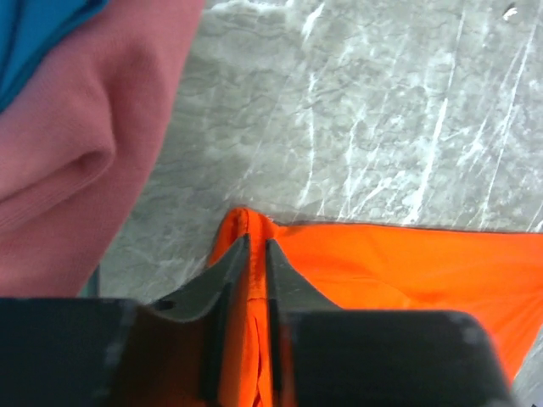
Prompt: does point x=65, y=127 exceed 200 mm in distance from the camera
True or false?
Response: False

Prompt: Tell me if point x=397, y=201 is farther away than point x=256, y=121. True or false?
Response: True

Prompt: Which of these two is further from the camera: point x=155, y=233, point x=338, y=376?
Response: Point x=155, y=233

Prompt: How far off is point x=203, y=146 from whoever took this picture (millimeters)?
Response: 180 mm

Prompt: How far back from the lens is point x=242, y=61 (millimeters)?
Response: 175 mm

